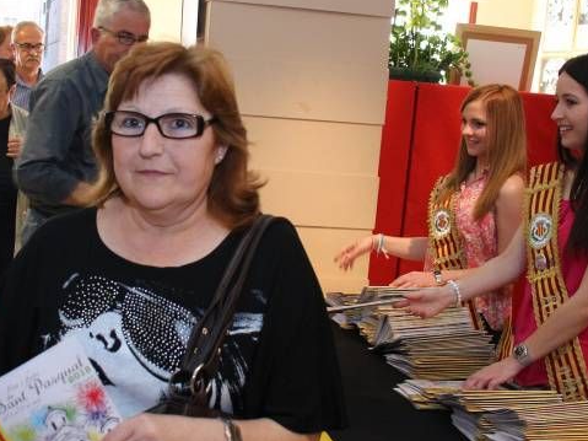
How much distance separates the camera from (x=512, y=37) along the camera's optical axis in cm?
488

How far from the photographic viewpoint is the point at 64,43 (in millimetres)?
8068

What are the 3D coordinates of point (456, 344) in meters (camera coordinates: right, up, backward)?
(0.43, -0.33, -2.57)

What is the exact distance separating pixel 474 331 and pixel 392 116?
1.94m

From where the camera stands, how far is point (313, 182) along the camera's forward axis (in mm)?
3923

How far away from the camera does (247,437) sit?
1332 millimetres

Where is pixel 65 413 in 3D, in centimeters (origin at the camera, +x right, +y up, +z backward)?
(-31, -26, -125)

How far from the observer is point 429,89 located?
441cm

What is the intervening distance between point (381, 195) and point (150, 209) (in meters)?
3.13

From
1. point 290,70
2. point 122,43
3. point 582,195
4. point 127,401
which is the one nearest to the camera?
point 127,401

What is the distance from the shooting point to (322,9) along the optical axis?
150 inches

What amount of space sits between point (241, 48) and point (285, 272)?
2475 mm

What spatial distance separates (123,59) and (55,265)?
0.35 m

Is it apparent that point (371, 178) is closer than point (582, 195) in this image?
No

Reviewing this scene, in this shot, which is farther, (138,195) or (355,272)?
(355,272)

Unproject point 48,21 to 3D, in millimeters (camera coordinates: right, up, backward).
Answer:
(-2162, 1752, -8298)

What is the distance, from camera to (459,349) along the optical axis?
256 cm

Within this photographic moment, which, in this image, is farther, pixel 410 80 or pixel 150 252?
pixel 410 80

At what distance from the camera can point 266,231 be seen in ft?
4.72

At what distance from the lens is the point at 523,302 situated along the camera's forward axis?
246 centimetres

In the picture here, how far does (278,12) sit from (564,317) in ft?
6.57

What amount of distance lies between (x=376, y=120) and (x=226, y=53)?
2.29 feet

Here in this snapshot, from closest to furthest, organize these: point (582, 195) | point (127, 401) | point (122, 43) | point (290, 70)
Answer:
point (127, 401) → point (582, 195) → point (122, 43) → point (290, 70)
